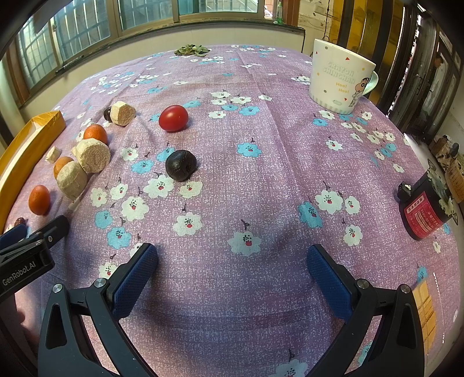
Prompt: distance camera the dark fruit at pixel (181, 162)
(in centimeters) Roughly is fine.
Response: 13 cm

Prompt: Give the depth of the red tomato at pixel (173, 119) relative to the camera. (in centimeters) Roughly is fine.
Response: 17 cm

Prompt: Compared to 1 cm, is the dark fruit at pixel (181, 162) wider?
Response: yes

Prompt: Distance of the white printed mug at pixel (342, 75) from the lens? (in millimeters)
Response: 162 mm

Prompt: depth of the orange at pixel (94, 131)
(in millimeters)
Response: 149 mm

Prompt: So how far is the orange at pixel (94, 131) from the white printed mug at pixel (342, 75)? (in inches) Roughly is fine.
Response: 12 in

